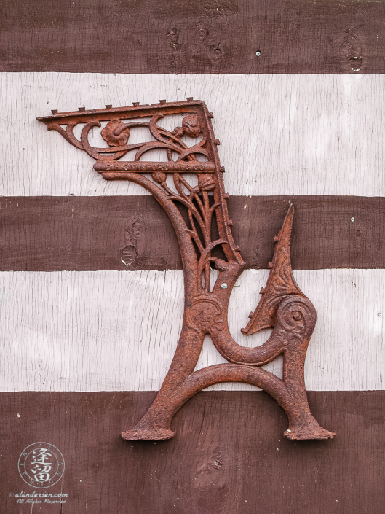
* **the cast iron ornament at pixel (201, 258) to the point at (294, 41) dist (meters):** 0.46
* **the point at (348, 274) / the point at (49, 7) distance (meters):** 0.77
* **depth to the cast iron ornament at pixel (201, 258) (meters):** 1.20
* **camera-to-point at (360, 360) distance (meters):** 1.24
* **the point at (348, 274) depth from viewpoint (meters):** 1.24
